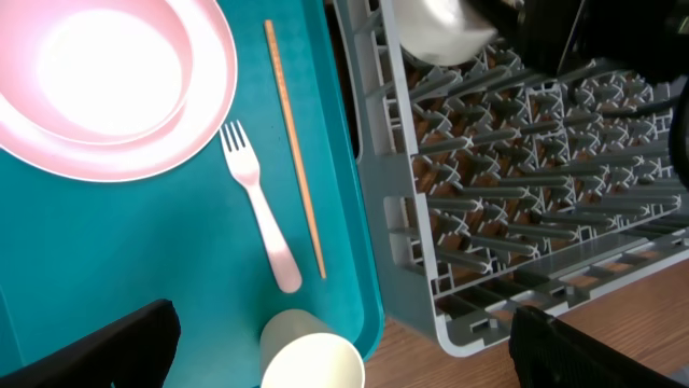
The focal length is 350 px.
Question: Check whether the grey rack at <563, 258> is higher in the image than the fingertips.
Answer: yes

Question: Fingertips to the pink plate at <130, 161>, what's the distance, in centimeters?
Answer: about 24.9 centimeters

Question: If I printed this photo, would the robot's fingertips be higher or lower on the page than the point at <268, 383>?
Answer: higher

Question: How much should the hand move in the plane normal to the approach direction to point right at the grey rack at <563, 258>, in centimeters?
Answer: right 24.6 centimeters and down 16.4 centimeters

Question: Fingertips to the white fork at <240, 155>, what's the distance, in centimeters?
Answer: about 23.3 centimeters

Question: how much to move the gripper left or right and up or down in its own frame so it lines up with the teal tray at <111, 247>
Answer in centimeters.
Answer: left 18.4 centimeters and down 8.6 centimeters

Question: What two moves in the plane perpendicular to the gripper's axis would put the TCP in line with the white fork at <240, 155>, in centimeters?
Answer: left 9.0 centimeters and down 3.0 centimeters

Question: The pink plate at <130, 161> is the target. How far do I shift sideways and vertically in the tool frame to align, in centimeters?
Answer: left 16.7 centimeters and down 2.4 centimeters

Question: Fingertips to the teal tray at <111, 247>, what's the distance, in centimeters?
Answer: about 25.6 centimeters

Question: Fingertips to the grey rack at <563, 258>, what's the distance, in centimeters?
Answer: about 38.7 centimeters

